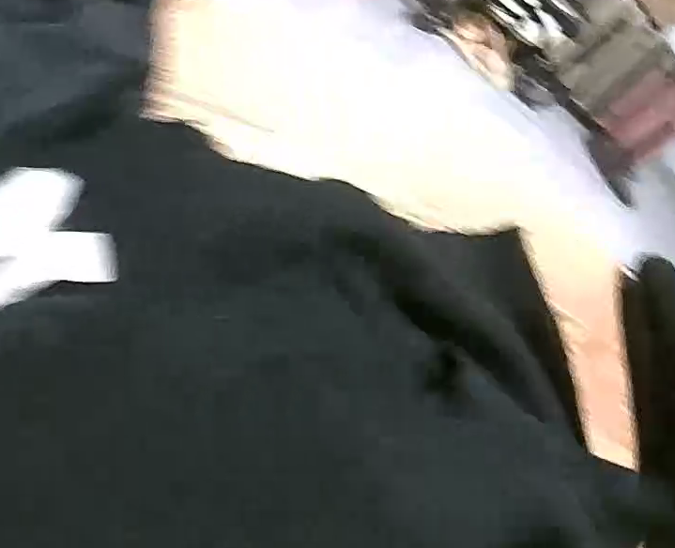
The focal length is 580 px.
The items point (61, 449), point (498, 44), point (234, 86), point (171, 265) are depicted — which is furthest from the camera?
point (498, 44)

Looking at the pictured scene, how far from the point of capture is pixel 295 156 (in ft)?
1.027

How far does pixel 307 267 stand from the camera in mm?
259

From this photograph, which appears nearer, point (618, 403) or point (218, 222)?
point (218, 222)

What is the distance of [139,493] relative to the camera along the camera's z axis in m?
0.165

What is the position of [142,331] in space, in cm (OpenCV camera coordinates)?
(-6.8, 1.9, 19.5)

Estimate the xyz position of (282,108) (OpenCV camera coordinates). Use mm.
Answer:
(-28, -98, 331)

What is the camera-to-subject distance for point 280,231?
0.836 ft

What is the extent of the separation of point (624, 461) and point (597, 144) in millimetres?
2538

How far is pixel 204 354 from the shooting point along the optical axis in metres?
0.205

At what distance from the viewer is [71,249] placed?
7.68 inches

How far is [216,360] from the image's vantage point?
0.206m

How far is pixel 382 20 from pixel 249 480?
1763mm

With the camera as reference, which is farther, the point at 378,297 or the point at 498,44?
the point at 498,44

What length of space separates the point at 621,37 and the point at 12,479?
273.2 centimetres

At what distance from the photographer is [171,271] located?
21.6 cm

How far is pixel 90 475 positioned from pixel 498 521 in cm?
17.8

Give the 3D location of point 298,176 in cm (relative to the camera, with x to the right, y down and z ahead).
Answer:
(-1.8, -4.8, 28.6)

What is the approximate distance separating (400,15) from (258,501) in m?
1.922

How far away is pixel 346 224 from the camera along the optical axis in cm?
27.7

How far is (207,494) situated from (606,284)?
0.453 m

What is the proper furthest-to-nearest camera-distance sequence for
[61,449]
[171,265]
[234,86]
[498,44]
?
[498,44]
[234,86]
[171,265]
[61,449]

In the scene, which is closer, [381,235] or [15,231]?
[15,231]
